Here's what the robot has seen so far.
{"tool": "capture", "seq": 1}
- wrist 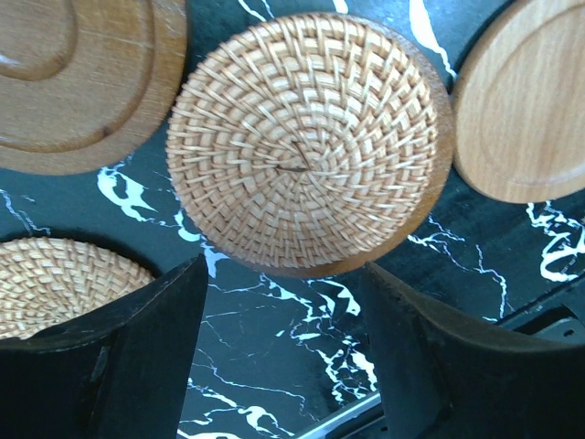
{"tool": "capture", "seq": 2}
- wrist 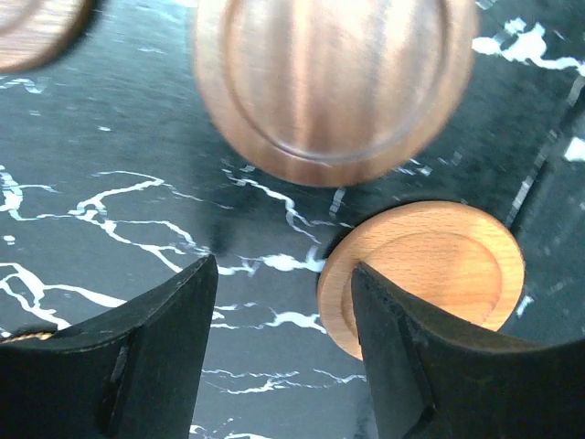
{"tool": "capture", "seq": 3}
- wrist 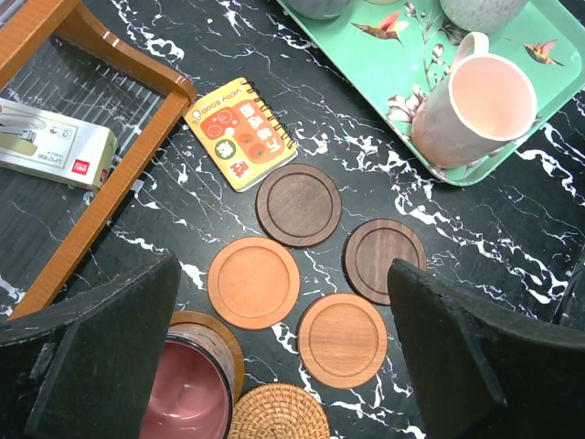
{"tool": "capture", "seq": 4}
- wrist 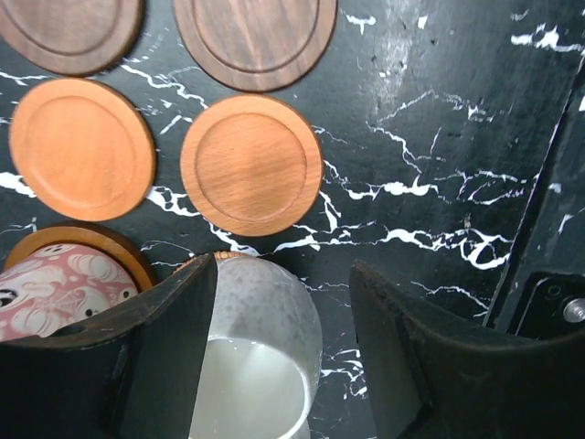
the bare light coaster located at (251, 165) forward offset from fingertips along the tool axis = 9.0 centimetres
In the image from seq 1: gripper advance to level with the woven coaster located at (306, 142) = 2.0 centimetres
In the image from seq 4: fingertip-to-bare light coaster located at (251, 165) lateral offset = left by 2.0 centimetres
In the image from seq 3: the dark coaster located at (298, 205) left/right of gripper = right
